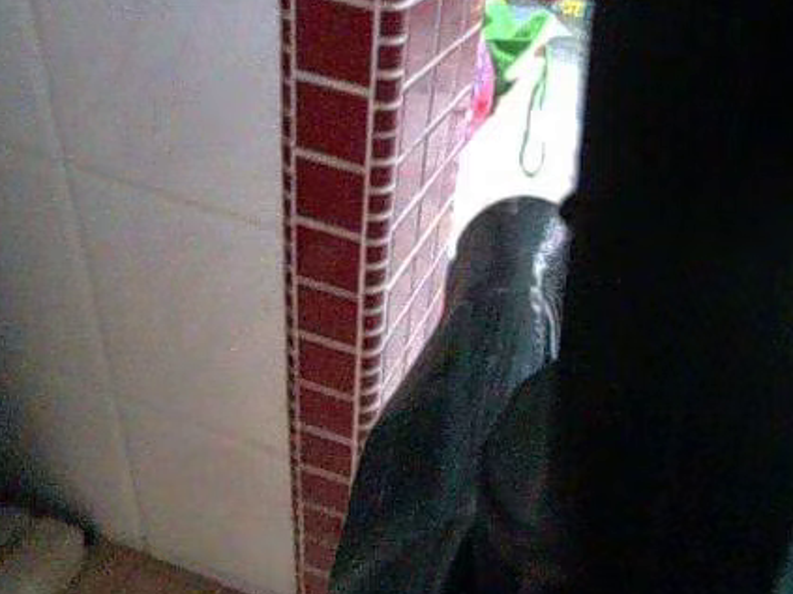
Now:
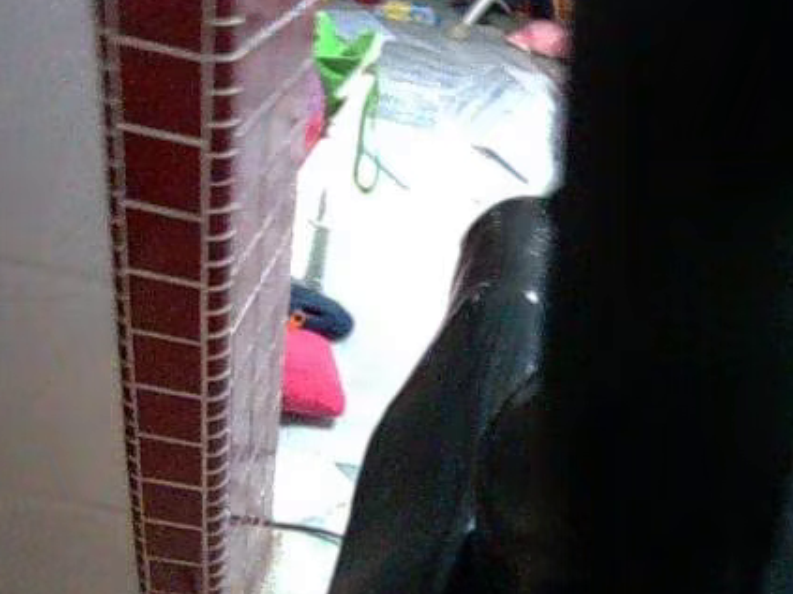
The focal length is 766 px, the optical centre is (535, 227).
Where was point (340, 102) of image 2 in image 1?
[509, 83]
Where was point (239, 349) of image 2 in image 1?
[394, 308]
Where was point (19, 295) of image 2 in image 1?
[203, 238]
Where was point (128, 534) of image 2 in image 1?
[286, 478]
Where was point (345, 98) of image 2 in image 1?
[515, 80]
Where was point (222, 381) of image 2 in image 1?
[376, 337]
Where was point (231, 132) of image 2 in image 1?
[396, 83]
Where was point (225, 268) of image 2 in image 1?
[384, 223]
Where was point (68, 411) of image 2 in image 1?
[239, 353]
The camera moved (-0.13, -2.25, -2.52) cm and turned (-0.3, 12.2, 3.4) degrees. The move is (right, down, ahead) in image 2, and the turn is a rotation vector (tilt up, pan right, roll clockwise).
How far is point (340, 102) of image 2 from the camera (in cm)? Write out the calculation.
Same point in image 1: (509, 83)
Lens distortion: small
Without the rotation = (509, 83) rotated by (0.3, -12.2, -3.4) degrees = (333, 81)
Parallax in y = 81 - 102 = -21 px
Pixels from centre = 81 - 227 = -146 px
Depth = (focal length * move down - pixels from centre * move ahead) / parallax = (766 * (-2.25) - (-146) * (-2.52)) / (-21) = (-1723.5 - 367.92) / (-21) = -2091.42 / (-21) = 99.6 cm
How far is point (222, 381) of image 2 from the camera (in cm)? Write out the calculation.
Same point in image 1: (376, 337)
Lens distortion: small
Without the rotation = (376, 337) rotated by (0.3, -12.2, -3.4) degrees = (203, 355)
Parallax in y = 355 - 381 = -26 px
Pixels from centre = 355 - 227 = 128 px
Depth = (focal length * move down - pixels from centre * move ahead) / parallax = (766 * (-2.25) - 128 * (-2.52)) / (-26) = (-1723.5 - (-322.56)) / (-26) = -1400.94 / (-26) = 53.9 cm
